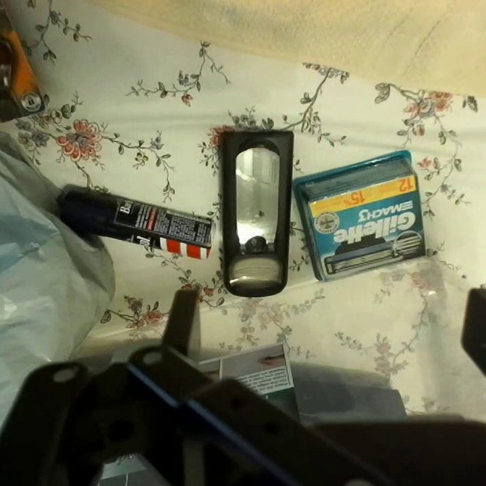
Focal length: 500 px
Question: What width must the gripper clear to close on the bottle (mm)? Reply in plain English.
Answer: 36 mm, roughly.

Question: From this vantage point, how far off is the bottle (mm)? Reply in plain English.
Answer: Its depth is about 415 mm.

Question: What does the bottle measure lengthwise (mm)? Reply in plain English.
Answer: Around 130 mm long.

